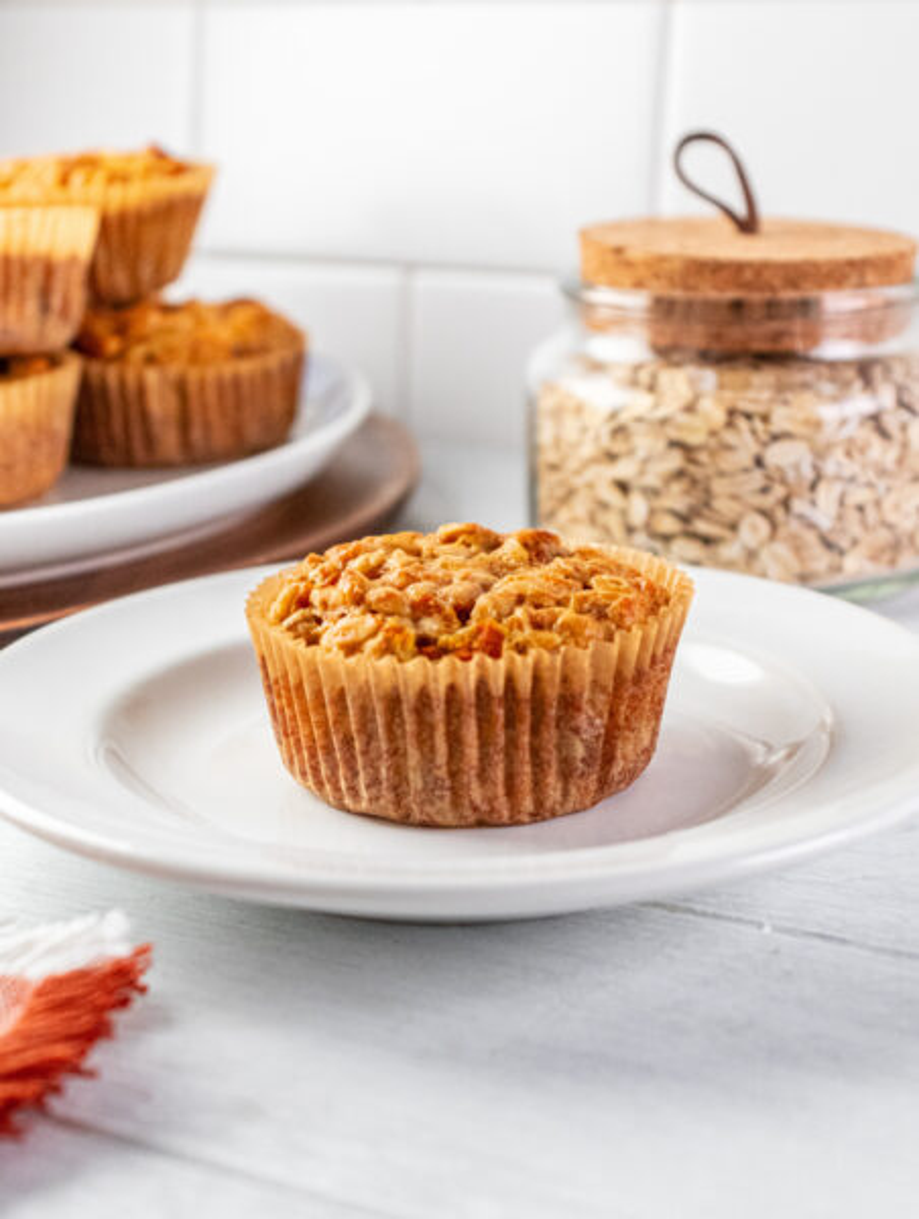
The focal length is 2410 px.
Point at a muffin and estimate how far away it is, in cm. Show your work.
Pixel: (466, 671)
Edge pixels: (263, 679), (669, 663)
Size in pixels = sqrt((669 - 263)^2 + (679 - 663)^2) = 406 px
Real size ≈ 6.5 cm
Distance from the camera = focal length * real size / size in pixels = 2410 * 6.5 / 406 = 38.6 cm
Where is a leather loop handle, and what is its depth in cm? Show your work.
Pixel: (739, 169)
Edge pixels: (684, 137), (757, 232)
Size in pixels = sqrt((757 - 684)^2 + (232 - 137)^2) = 120 px
Real size ≈ 2.4 cm
Distance from the camera = focal length * real size / size in pixels = 2410 * 2.4 / 120 = 48.2 cm
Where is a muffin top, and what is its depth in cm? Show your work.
Pixel: (460, 594)
Edge pixels: (269, 606), (667, 590)
Size in pixels = sqrt((667 - 269)^2 + (606 - 590)^2) = 398 px
Real size ≈ 6.5 cm
Distance from the camera = focal length * real size / size in pixels = 2410 * 6.5 / 398 = 39.4 cm
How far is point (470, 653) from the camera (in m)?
0.380
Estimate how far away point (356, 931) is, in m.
0.367
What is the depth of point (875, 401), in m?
0.470
